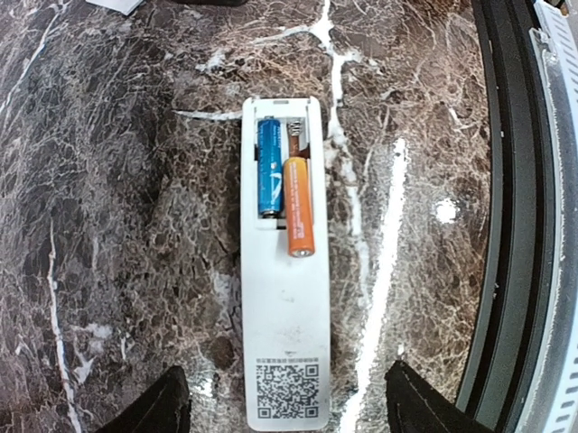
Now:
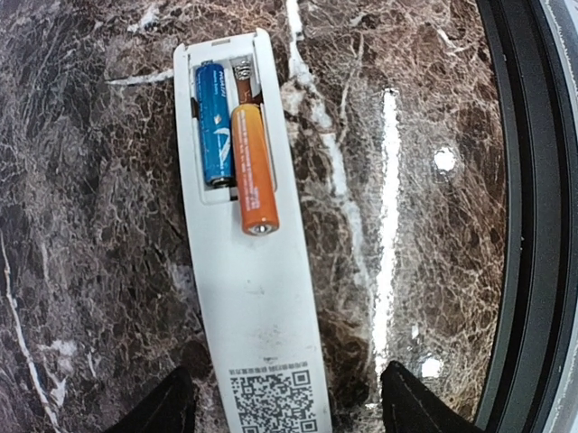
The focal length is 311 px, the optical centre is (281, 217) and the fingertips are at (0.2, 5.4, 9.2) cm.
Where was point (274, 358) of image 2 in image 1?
[293, 352]
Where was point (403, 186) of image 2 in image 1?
[404, 234]
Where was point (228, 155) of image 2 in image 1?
[278, 194]
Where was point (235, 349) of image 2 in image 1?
[264, 342]
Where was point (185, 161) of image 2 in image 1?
[245, 193]
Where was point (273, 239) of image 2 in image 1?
[306, 262]
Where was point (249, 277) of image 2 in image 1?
[284, 288]
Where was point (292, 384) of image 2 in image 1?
[304, 375]
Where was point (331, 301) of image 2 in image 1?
[338, 317]
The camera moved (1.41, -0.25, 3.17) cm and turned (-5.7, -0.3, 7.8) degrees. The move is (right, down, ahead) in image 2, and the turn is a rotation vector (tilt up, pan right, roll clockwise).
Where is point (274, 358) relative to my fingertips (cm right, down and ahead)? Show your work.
In image 1: (293, 352)
Lens distortion: small
With the camera's turn undone = (293, 352) rotated by (5.7, 0.3, -7.8) degrees = (310, 314)
Parallax in y = 314 - 358 = -44 px
Pixels from centre = 314 - 217 = 97 px
Depth = (focal length × move down - pixels from centre × move ahead) / parallax = (311 × (-0.25) - 97 × 3.17) / (-44) = (-77.75 - 307.49) / (-44) = -385.24 / (-44) = 8.8 cm
Right of the camera ≈ -0.2 cm
Down from the camera ≈ 4.2 cm
Offset = (right, down, depth) - fingertips = (-0.2, 4.2, 8.8) - (0.2, 5.4, 9.2) = (-0.4, -1.2, -0.4) cm
Between the fingers? maybe
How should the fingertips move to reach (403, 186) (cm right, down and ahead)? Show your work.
In image 1: (404, 234)
Lens distortion: small
With the camera's turn undone = (404, 234) rotated by (5.7, 0.3, -7.8) degrees = (405, 186)
Parallax in x = 405 - 403 = 2 px, too small to triangulate
Depth by eye ≈ 11.2 cm
Right of the camera ≈ 4.7 cm
Down from the camera ≈ -1.2 cm
Offset = (right, down, depth) - fingertips = (4.7, -1.2, 11.2) - (0.2, 5.4, 9.2) = (4.5, -6.6, 2.0) cm
Between the fingers? no
